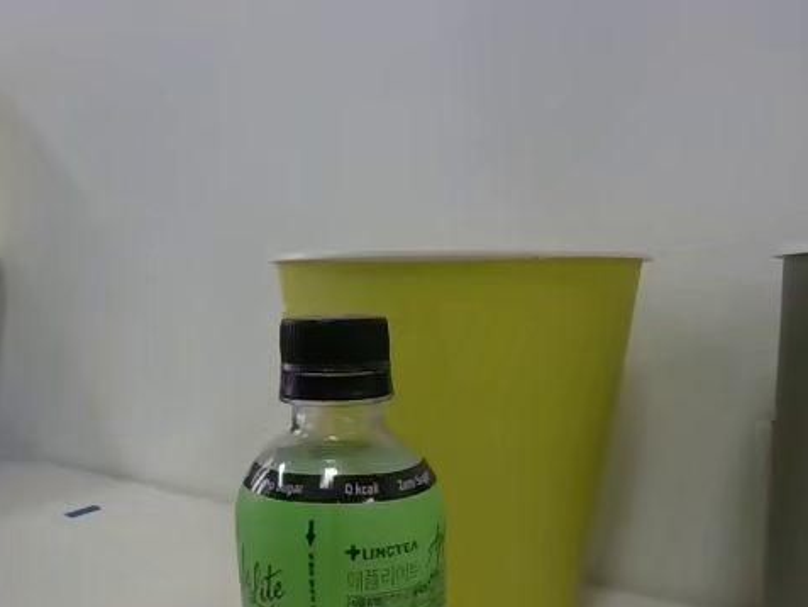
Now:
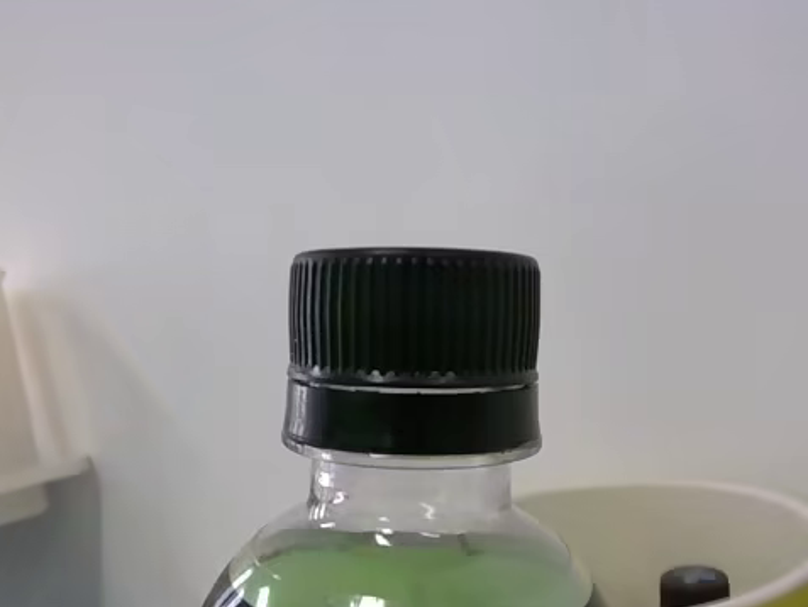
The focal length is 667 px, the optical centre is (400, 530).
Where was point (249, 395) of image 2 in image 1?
[172, 183]
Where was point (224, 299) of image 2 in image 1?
[157, 75]
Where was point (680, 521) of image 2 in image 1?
hidden
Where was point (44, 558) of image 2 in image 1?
out of view
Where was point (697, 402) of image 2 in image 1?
[573, 191]
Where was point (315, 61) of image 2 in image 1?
out of view
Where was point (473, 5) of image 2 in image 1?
out of view
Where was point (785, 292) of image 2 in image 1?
[655, 86]
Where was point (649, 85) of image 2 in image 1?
out of view
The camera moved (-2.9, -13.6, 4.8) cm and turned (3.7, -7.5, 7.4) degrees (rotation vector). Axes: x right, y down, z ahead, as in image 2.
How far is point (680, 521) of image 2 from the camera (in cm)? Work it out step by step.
Match in image 1: hidden, so can't triangulate
Depth ≈ 37.8 cm
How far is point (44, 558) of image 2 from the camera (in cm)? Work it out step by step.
Match in image 1: out of view, so can't triangulate
Depth ≈ 97.2 cm
